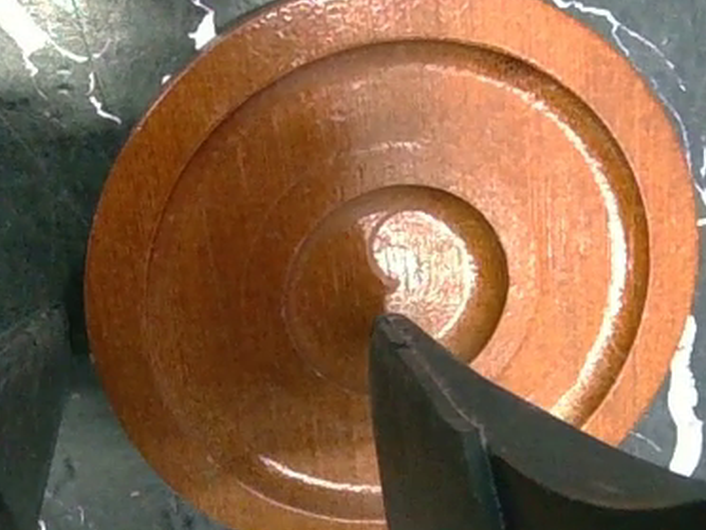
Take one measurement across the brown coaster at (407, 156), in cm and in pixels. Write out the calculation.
Real size ≈ 10.6 cm
Opposite edges: (107, 390), (665, 113)
Size in the image = √((665 - 107)² + (390 - 113)²) = 623 px
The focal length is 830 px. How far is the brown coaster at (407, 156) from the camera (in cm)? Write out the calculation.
Depth = focal length × real size / size in the image = 830 × 10.6 / 623 = 14.1 cm
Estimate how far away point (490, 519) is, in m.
0.07
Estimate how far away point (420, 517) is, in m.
0.10
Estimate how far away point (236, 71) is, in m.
0.13
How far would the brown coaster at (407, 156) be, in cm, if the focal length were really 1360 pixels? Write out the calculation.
Depth = focal length × real size / size in the image = 1360 × 10.6 / 623 = 23.1 cm
